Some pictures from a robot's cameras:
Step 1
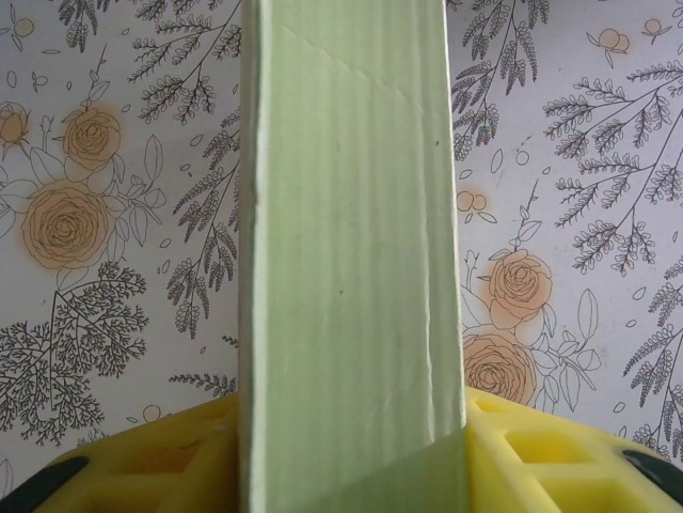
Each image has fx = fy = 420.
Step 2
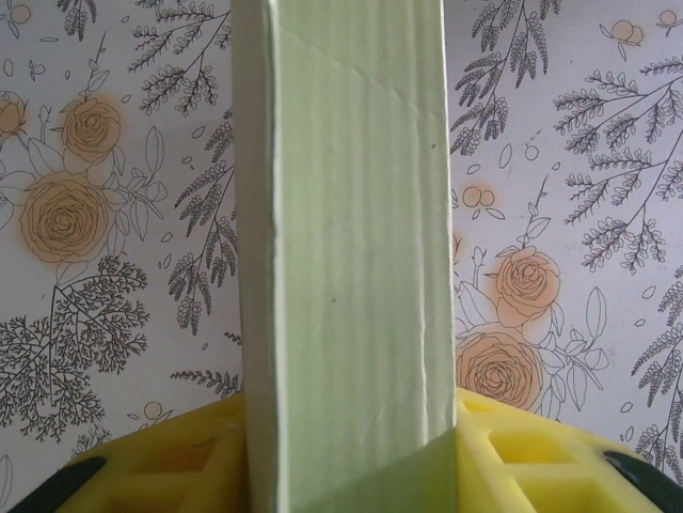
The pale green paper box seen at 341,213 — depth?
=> ~70 millimetres
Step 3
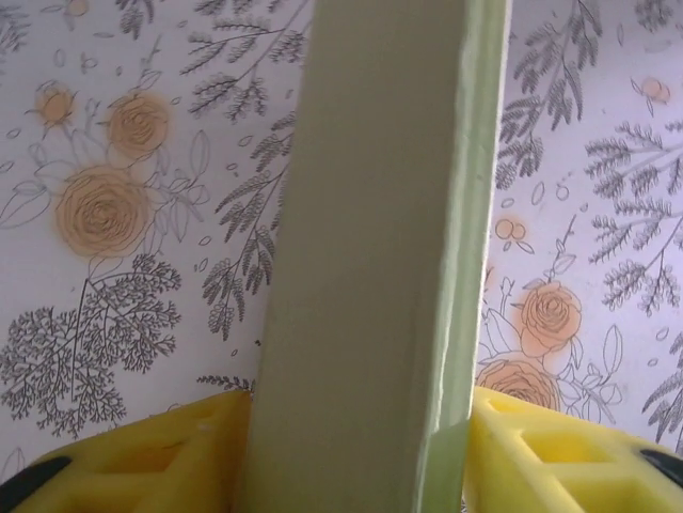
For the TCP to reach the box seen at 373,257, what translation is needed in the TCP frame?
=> 3 millimetres to the right, 44 millimetres up, 11 millimetres back
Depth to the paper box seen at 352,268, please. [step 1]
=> ~72 millimetres
